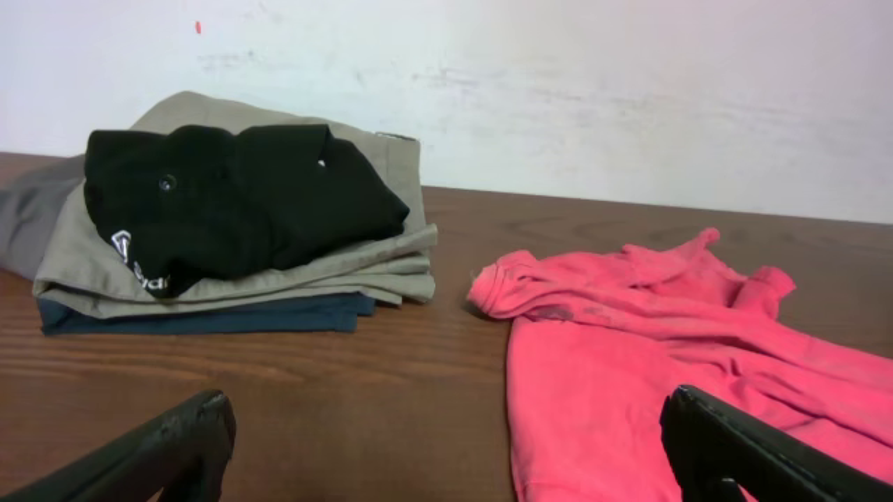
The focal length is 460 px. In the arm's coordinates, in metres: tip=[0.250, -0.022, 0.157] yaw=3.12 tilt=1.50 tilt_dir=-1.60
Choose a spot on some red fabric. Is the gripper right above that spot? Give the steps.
Red fabric: at (643, 320)
Going straight down, the gripper lands: below the picture
Gap right in the picture: about 0.200 m
Gap up in the picture: about 0.255 m
Picture right, in the arm's axes = (cos(yaw), sin(yaw)) = (cos(3.12), sin(3.12)) = (-1.000, 0.022)
Picture up, in the arm's axes = (-sin(yaw), cos(yaw)) = (-0.022, -1.000)
Move = gap right * picture right + gap up * picture up = 0.200 * (-1.000, 0.022) + 0.255 * (-0.022, -1.000) = (-0.206, -0.251) m
Goal = tip + move = (0.250, -0.022) + (-0.206, -0.251) = (0.044, -0.273) m
Length of the move = sqrt((-0.206)^2 + (-0.251)^2) = 0.325 m
Lined up (within 0.02 m)? 0.325 >= 0.02, so no
